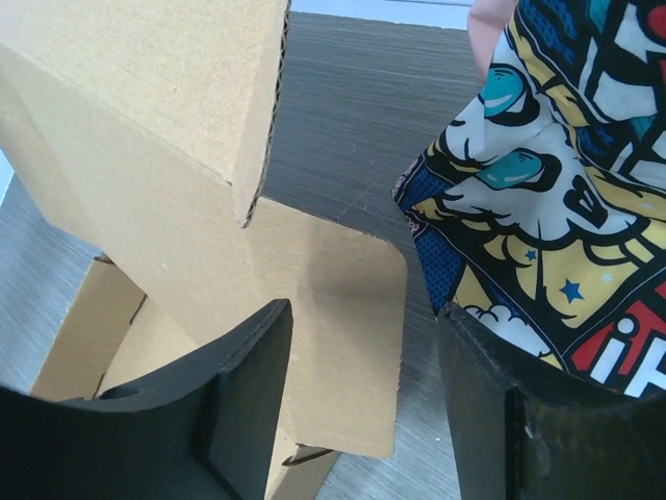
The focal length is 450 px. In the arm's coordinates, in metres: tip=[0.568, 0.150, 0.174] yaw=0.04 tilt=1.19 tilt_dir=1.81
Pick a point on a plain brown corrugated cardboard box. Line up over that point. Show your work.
Plain brown corrugated cardboard box: at (120, 89)
Where the gripper would land: (370, 312)
Offset right in the image ≈ -0.085 m
Offset up in the image ≈ 0.085 m
Image right, in the arm's axes = (cos(yaw), sin(yaw)) = (cos(0.04), sin(0.04)) = (0.999, 0.040)
Image up, in the arm's axes = (-sin(yaw), cos(yaw)) = (-0.040, 0.999)
Move = offset right * image right + offset up * image up = -0.085 * (0.999, 0.040) + 0.085 * (-0.040, 0.999) = (-0.088, 0.082) m
Target = tip + move = (0.568, 0.150) + (-0.088, 0.082) = (0.480, 0.232) m
Distance to move = sqrt((-0.088)^2 + 0.082^2) = 0.120 m
Lined up already (within 0.02 m)? 0.120 >= 0.02, so no
